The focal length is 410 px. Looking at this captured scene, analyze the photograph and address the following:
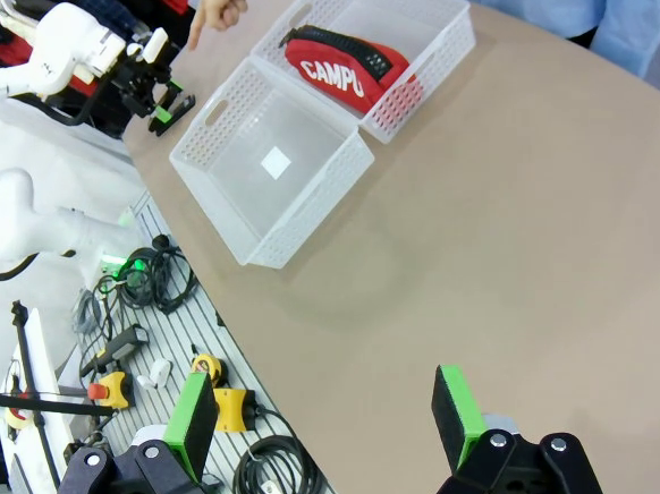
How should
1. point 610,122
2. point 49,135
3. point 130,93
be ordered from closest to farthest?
point 610,122
point 130,93
point 49,135

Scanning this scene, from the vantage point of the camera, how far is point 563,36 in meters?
0.454

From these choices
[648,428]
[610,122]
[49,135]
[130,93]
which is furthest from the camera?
[49,135]

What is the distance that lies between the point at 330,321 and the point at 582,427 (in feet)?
1.002

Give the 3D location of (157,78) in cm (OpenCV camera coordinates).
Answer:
(-34.4, -34.1, 73.2)

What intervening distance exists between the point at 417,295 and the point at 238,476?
0.446 meters

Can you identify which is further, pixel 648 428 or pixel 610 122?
pixel 610 122

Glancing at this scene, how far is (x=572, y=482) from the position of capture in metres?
0.072

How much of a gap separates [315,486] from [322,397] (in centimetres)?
19.9

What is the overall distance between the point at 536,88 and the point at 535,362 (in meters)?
0.311

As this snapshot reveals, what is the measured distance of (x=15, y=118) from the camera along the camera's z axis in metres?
1.384

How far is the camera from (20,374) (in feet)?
3.339

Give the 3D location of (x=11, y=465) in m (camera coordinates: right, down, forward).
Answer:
(-1.060, 0.721, 0.934)

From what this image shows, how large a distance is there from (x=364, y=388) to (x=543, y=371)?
0.194 meters

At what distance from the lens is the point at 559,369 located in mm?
340

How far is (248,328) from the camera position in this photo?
21.60 inches

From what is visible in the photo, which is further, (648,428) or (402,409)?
(402,409)

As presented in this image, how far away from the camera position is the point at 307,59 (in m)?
0.540

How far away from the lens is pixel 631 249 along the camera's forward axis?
1.085 ft

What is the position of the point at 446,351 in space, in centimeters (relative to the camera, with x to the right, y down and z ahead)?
(12.0, 10.7, 40.5)

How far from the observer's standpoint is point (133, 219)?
1022mm

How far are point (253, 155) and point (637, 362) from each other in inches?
23.10

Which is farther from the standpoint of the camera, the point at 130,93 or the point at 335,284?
the point at 130,93
